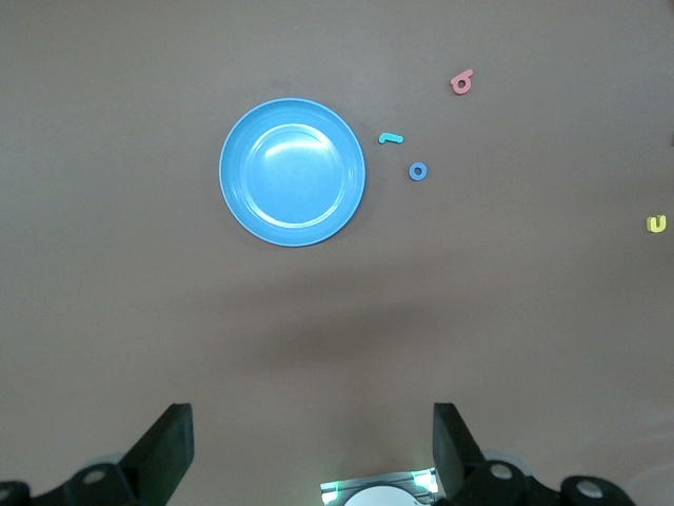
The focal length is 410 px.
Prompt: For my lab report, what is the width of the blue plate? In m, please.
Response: 0.196

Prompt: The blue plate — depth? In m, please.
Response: 0.566

